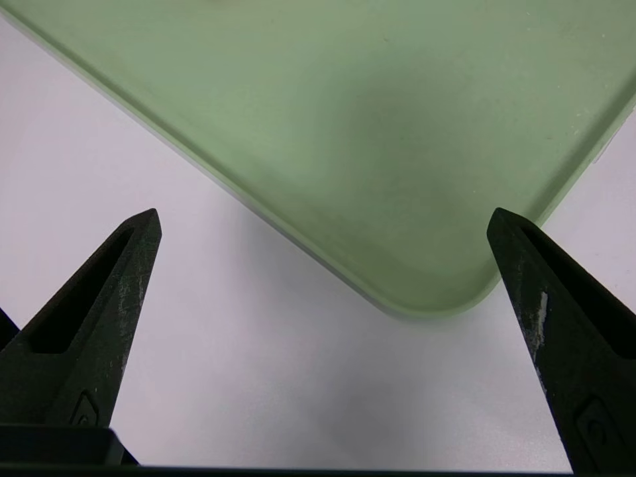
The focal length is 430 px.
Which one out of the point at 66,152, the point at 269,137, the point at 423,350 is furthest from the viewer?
the point at 66,152

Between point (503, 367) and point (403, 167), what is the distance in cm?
10.3

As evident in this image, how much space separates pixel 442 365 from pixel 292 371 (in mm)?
70

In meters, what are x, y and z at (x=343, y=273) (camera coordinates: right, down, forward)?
(0.012, 0.017, 0.208)

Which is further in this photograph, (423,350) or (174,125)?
(174,125)

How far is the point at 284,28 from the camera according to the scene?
241 millimetres

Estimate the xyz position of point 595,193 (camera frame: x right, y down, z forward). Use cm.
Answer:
(12.5, -2.1, 20.3)

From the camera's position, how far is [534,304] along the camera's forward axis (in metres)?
0.095

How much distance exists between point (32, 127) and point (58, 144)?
2.5 centimetres

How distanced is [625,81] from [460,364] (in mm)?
150

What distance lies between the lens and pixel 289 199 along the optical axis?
0.224m

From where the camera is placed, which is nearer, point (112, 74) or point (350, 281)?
point (350, 281)

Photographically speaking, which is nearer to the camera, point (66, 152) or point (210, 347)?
point (210, 347)

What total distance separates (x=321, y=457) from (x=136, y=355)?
0.110 meters

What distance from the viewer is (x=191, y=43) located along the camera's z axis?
249 mm

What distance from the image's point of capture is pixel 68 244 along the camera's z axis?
0.797 ft

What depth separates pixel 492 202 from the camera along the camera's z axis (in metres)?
0.208

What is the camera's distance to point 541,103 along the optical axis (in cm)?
21.2

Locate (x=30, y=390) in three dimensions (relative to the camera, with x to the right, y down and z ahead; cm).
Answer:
(-4.5, 2.4, 6.3)

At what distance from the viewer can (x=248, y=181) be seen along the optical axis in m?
0.229

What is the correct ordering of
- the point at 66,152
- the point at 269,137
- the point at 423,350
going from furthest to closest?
the point at 66,152 → the point at 269,137 → the point at 423,350

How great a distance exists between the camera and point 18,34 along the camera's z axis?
0.907 feet

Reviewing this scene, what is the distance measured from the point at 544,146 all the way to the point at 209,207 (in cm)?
16.9
